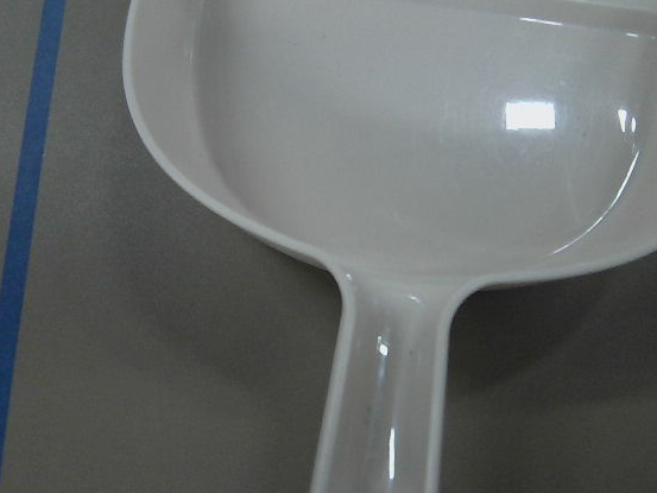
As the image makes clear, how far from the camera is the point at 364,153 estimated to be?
9.30 inches

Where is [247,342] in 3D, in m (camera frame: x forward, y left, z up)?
(0.220, 0.032, -0.038)

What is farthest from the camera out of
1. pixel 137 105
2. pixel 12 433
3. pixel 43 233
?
pixel 43 233

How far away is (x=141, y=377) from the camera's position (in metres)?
0.219

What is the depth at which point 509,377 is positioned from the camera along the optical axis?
0.692 ft

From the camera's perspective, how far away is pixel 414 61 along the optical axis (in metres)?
0.246

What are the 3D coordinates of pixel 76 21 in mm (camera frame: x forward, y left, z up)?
(262, 117, 104)

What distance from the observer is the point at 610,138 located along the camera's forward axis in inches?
9.12

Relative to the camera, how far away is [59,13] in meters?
0.263

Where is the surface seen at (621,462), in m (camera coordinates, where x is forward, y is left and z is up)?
(0.201, -0.109, -0.081)

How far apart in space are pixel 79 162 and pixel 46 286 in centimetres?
5.5

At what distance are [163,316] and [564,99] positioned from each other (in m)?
0.193

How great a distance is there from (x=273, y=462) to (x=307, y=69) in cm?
16.6

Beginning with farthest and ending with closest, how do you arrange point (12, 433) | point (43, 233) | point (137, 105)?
point (43, 233), point (12, 433), point (137, 105)

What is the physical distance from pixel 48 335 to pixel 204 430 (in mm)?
75

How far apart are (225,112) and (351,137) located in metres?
0.056

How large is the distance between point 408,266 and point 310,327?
46mm

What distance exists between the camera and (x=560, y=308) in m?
0.216

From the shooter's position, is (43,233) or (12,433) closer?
(12,433)

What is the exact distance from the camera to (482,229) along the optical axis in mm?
225

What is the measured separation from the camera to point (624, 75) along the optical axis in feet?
0.783

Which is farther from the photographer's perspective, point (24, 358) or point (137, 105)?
point (24, 358)
